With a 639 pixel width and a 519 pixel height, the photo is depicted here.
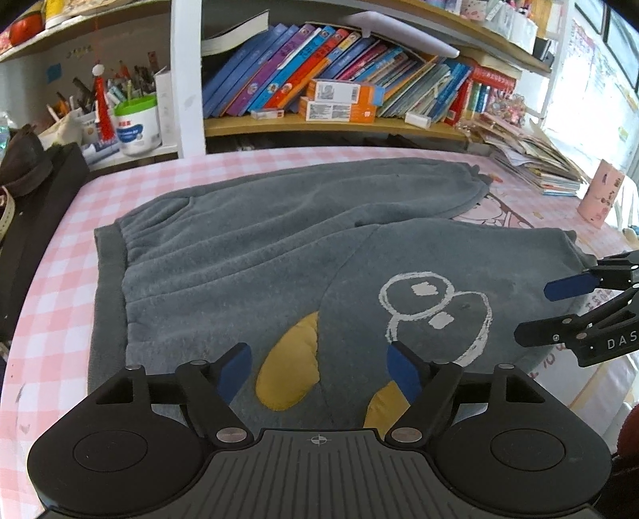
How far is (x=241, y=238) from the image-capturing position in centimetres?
24.8

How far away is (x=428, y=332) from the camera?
0.743ft

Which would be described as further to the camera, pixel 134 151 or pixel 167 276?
pixel 134 151

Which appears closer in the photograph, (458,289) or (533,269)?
(458,289)

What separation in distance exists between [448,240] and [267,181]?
0.225m

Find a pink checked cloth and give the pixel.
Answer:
[60, 256]

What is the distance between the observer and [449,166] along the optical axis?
1.580 feet

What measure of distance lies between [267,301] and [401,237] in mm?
143

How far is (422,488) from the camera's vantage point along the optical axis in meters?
0.042

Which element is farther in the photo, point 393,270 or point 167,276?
point 393,270

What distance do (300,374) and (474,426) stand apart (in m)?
0.137

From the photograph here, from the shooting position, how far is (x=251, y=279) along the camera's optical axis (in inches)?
8.90

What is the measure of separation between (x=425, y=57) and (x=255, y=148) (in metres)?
0.435

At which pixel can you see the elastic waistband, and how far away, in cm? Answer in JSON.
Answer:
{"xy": [106, 288], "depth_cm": 19.6}

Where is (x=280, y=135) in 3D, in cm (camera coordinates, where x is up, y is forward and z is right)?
(29.7, 58.3, -8.6)

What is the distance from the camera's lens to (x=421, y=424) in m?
0.062

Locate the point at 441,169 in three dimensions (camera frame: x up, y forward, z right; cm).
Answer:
(18.8, 47.8, 21.5)

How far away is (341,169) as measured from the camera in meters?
0.410

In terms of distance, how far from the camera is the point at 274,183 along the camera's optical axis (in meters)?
0.348
